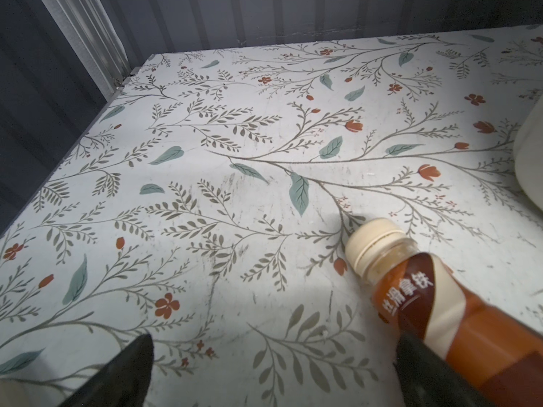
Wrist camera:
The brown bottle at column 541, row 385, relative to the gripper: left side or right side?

Right

